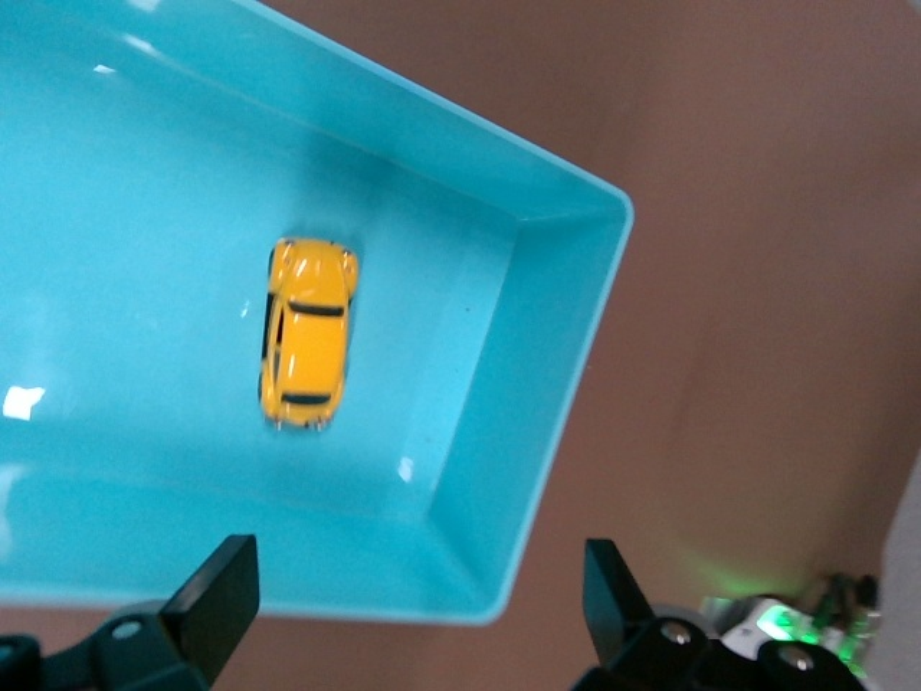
With the wrist camera held in place, toward which side should the yellow beetle car be moved to centre it horizontally in the image?
[A] left [B] right
Answer: [B]
To bring the yellow beetle car over to the turquoise bin at (177, 133), does the robot need to move it down or up in the image?
[A] up [B] down
Answer: [A]
Does the yellow beetle car measure less than 7 centimeters in width?
[A] Yes [B] No
Answer: [A]
Determine whether the turquoise bin at (177, 133) must move left or right to become horizontally centred in the image.
[A] left [B] right
Answer: [B]
